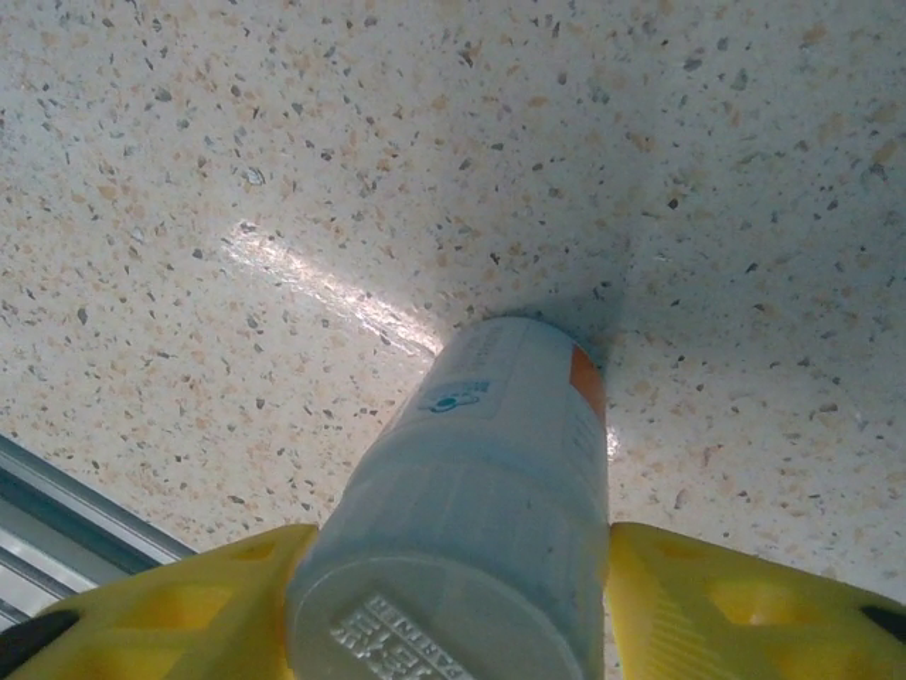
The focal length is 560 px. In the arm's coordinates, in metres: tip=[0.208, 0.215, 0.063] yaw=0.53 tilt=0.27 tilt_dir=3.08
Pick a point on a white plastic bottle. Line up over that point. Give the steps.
White plastic bottle: pixel (496, 454)
Spot straight below the gripper: (509, 416)
Error right in the image ≈ 0.006 m (measured parallel to the ground, though from here the point appears left of the landing spot)
Error up in the image ≈ 0.024 m (measured parallel to the ground, though from here the point appears below the landing spot)
Image right, in the arm's axes = (cos(yaw), sin(yaw)) = (cos(0.53), sin(0.53)) = (0.863, 0.506)
Image up, in the arm's axes = (-sin(yaw), cos(yaw)) = (-0.506, 0.863)
Move = error right × image right + error up × image up = 0.006 × (0.863, 0.506) + 0.024 × (-0.506, 0.863) = (-0.007, 0.024) m
Goal = tip + move = (0.208, 0.215) + (-0.007, 0.024) = (0.201, 0.239) m
Distance to move = √((-0.007)² + 0.024²) = 0.025 m
Lined up before moving (within 0.02 m)? 0.025 ≥ 0.02, so no
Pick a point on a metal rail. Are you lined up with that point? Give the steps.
Metal rail: pixel (71, 503)
Spot straight below the gripper: (509, 416)
Error right in the image ≈ -0.157 m
Error up in the image ≈ -0.051 m
Image right, in the arm's axes = (cos(yaw), sin(yaw)) = (cos(0.53), sin(0.53)) = (0.863, 0.506)
Image up, in the arm's axes = (-sin(yaw), cos(yaw)) = (-0.506, 0.863)
Move = error right × image right + error up × image up = -0.157 × (0.863, 0.506) + (-0.051) × (-0.506, 0.863) = (-0.110, -0.123) m
Goal = tip + move = (0.208, 0.215) + (-0.110, -0.123) = (0.098, 0.092) m
Distance to move = √((-0.110)² + (-0.123)²) = 0.165 m
Lined up (within 0.02 m)? 0.165 ≥ 0.02, so no
